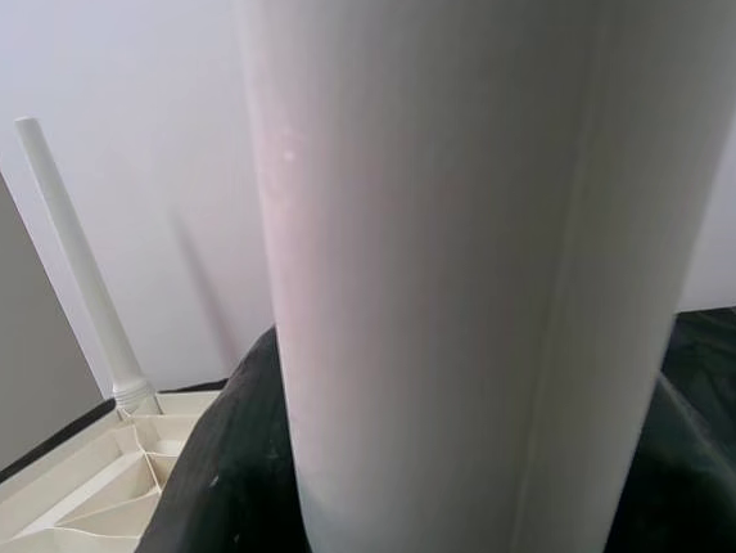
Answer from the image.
I want to know how far the spot at pixel (501, 259) is from the camera. [mm]

52mm.

distance the spot at pixel (204, 338) and the spot at pixel (311, 172)
[mm]

673mm.

how far away is the spot at pixel (244, 422) from the camera in this shot
[mm]

63mm.

Need depth of the spot at pixel (204, 338) from the camera. [mm]

689mm.

Please compute the straight-line distance between the spot at pixel (244, 422) and the spot at pixel (565, 109). [mm]

49mm.

How far into the scene is the spot at pixel (565, 109), counting from the camera, in mm?

47mm.

